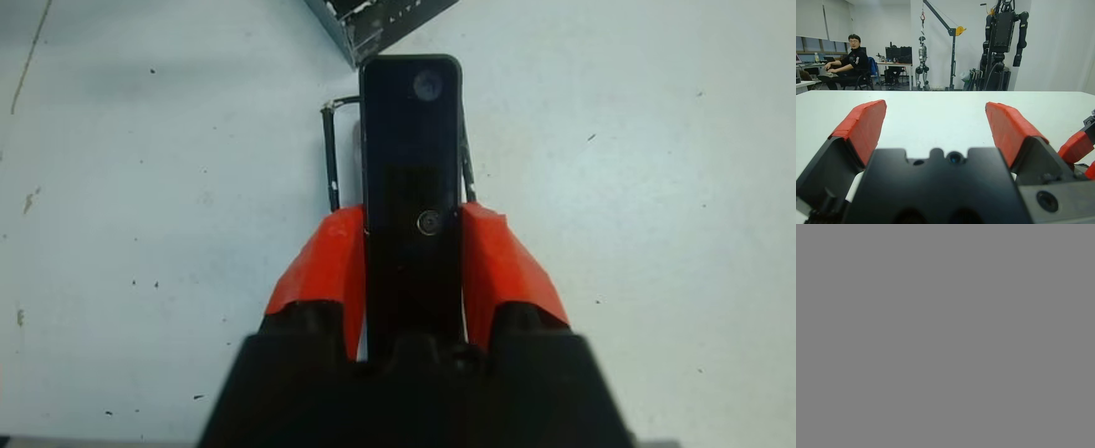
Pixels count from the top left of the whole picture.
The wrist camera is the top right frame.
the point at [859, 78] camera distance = 2.536 m
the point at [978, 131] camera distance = 0.318 m
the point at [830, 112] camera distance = 0.410 m
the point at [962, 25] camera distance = 2.652 m
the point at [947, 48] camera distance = 2.808 m
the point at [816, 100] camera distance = 0.523 m
